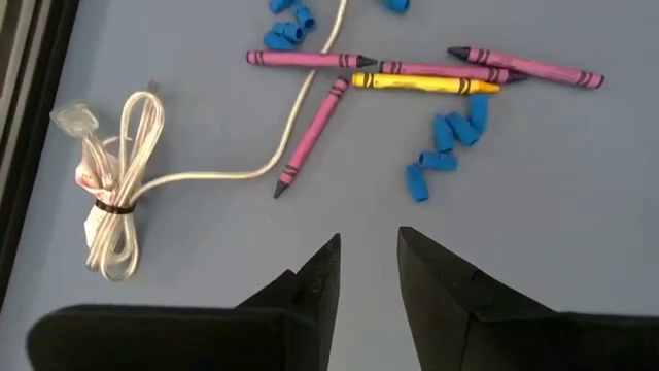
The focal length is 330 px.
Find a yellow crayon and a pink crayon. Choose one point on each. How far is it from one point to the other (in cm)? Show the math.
Yellow crayon: pixel (451, 86), depth ≈ 20.7 cm
Pink crayon: pixel (259, 57), depth ≈ 22.5 cm
Gap in the image plane ≈ 12.6 cm
Depth gap = 22.5 - 20.7 = 1.8 cm
Distance = sqrt(gap in the image plane^2 + depth gap^2) = sqrt(12.6^2 + 1.8^2) = 12.7 cm
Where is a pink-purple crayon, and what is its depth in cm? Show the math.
Position in the image: (568, 75)
Edge pixels: (448, 48), (603, 83)
Apparent size = sqrt((603 - 448)^2 + (83 - 48)^2) = 159 px
True size ≈ 9.3 cm
Distance from the camera = focal length * true size / apparent size = 330 * 9.3 / 159 = 19.3 cm
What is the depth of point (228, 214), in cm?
23.2
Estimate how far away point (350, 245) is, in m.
0.219
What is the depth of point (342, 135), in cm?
22.3
